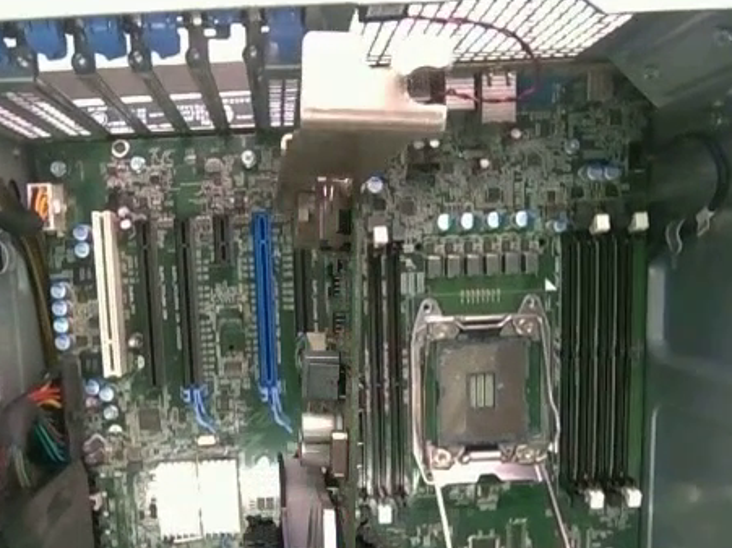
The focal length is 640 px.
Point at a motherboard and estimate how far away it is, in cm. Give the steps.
Location: (469, 326)
Edges: (58, 337), (644, 345)
Size in the image = √((644 - 58)² + (345 - 337)²) = 586 px
Physical size ≈ 31.7 cm
Distance = focal length × physical size / size in the image = 640 × 31.7 / 586 = 34.6 cm
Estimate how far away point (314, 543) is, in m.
0.129
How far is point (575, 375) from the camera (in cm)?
34.8
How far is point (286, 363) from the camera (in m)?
0.346
